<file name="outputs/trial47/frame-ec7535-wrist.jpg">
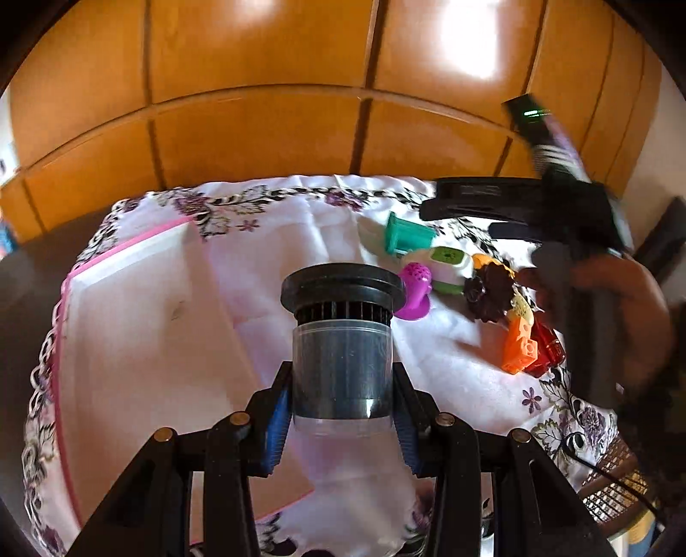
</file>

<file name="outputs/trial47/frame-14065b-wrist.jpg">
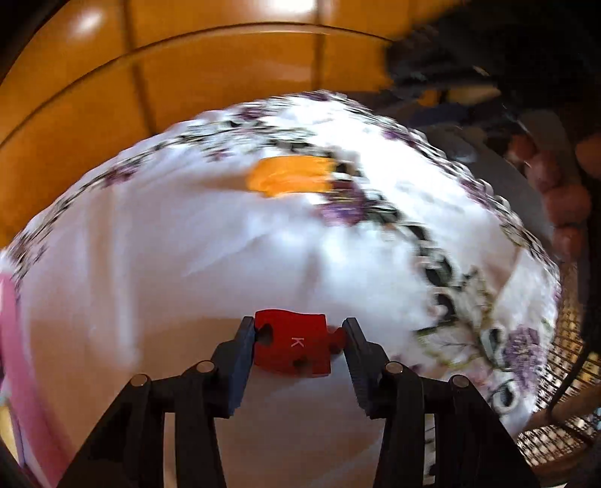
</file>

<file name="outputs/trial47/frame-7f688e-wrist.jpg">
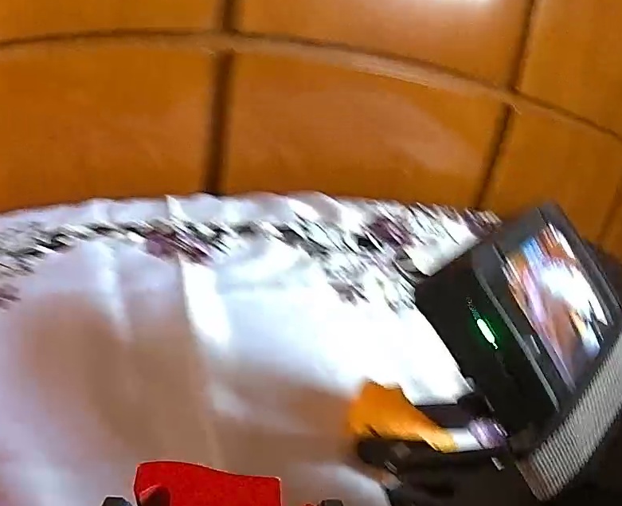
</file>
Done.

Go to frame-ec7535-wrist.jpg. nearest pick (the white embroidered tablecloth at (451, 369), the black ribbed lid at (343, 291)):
black ribbed lid
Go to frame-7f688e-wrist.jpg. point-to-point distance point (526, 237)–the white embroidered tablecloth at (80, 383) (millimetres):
233
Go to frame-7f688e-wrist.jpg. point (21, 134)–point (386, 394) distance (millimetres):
411
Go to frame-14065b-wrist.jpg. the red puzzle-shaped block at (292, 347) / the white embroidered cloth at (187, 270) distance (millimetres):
92
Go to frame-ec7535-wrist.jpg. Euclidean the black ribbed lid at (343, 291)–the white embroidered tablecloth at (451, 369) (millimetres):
167
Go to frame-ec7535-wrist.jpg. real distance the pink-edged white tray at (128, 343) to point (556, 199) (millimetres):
338
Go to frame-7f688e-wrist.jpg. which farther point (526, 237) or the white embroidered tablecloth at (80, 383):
white embroidered tablecloth at (80, 383)
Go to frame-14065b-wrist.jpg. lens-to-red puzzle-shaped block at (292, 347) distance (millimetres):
105
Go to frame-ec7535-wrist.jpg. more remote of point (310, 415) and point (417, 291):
point (417, 291)
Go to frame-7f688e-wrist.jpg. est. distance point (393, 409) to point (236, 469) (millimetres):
93
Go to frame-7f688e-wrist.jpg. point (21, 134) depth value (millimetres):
417
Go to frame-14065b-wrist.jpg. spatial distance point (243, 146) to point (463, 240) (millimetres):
253
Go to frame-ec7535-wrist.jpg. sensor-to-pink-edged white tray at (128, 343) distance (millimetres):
182
